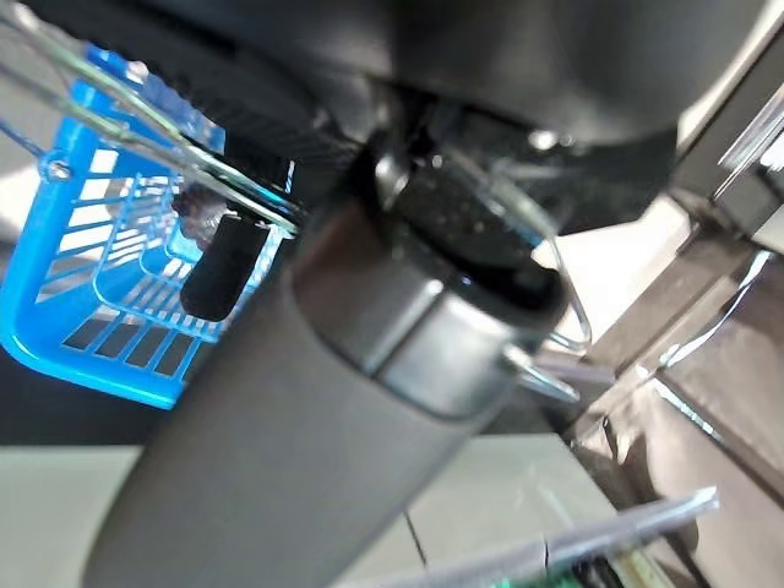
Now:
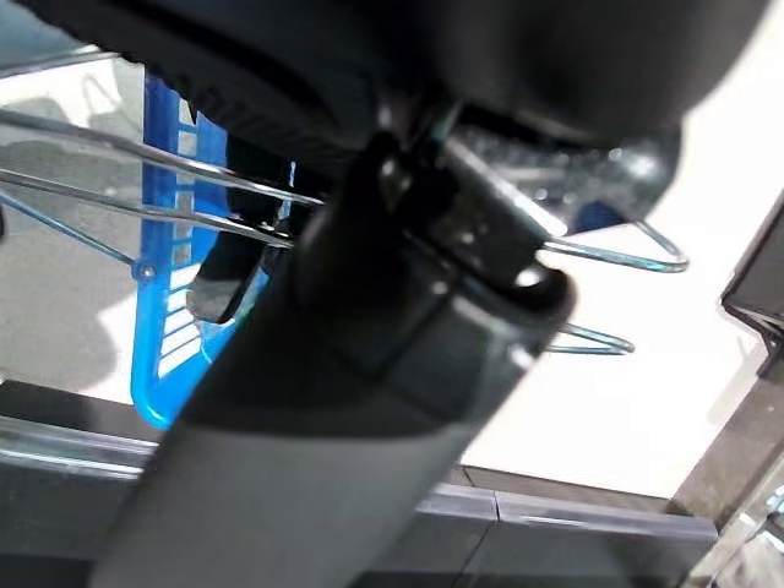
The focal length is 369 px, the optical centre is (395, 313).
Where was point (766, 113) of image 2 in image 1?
out of view
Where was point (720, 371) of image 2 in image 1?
[646, 247]
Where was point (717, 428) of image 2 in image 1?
[632, 298]
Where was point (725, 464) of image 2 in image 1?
[632, 327]
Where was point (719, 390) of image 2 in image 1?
[641, 264]
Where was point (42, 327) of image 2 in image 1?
out of view
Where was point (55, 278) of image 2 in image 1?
out of view
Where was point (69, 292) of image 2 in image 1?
out of view
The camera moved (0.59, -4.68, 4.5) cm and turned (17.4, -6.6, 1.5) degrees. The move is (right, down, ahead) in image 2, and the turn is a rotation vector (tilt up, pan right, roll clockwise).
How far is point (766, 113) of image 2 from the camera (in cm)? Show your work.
In image 1: out of view, so can't triangulate
Depth ≈ 73.1 cm
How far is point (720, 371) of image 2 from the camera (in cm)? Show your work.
In image 1: (646, 247)
Lens distortion: small
Corrected for the turn = (646, 247) rotated by (-17.4, 6.6, -1.5) degrees = (710, 352)
Disparity in y = 352 - 371 = -19 px
Pixels from centre = 352 - 313 = 39 px
Depth = (focal length · move down - pixels from centre · move ahead) / disparity = (369 · (-4.68) - 39 · 4.5) / (-19) = (-1726.92 - 175.5) / (-19) = -1902.42 / (-19) = 100.1 cm
